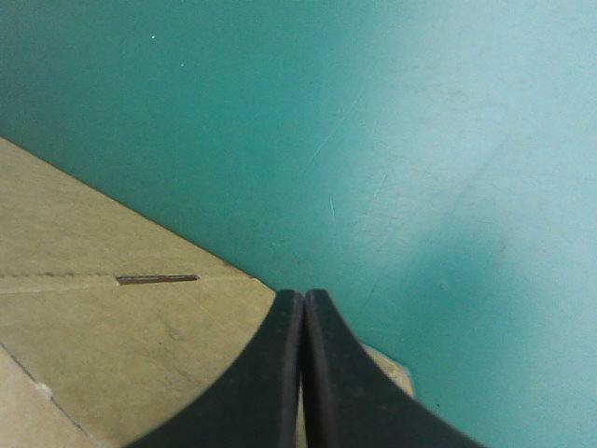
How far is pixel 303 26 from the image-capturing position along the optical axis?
0.291 meters

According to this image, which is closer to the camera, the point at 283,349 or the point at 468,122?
the point at 283,349

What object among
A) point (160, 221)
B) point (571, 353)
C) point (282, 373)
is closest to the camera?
point (282, 373)

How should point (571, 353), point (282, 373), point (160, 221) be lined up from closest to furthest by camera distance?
point (282, 373) < point (571, 353) < point (160, 221)

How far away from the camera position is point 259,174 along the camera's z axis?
298 millimetres

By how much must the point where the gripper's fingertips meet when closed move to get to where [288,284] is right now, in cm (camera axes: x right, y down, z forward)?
(-0.7, 1.9, 16.4)

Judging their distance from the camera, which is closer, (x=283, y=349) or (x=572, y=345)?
(x=283, y=349)

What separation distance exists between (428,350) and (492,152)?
0.113m

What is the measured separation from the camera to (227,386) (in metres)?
0.075

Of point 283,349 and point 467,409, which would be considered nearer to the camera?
point 283,349

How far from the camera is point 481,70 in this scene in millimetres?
252

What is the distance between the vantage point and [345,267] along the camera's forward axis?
27.5 centimetres

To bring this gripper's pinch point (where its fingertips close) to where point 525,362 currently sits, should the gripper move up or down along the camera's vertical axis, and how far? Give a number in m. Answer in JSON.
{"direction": "down", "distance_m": 0.050}

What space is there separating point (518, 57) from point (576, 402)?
0.178 metres

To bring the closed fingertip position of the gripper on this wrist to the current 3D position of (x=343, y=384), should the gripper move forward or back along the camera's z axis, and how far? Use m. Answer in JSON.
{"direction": "back", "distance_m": 0.045}

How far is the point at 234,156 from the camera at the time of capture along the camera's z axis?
30.5 cm

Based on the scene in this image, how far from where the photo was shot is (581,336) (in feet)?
0.757

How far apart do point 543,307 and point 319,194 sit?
0.134 meters

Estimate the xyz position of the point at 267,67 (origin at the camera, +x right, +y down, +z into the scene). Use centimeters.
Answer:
(-2.0, -8.7, 29.9)

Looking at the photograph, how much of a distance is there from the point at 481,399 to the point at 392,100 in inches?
6.68

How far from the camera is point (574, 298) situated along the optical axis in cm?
23.2

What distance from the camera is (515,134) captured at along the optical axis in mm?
245

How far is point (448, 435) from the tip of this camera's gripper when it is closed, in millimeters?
63

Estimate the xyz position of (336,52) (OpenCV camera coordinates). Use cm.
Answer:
(2.4, -9.1, 28.2)

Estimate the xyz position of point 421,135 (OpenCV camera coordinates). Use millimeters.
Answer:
(70, -38, 262)

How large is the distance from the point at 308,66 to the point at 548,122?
0.139 m

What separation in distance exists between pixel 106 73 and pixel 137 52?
0.030 meters
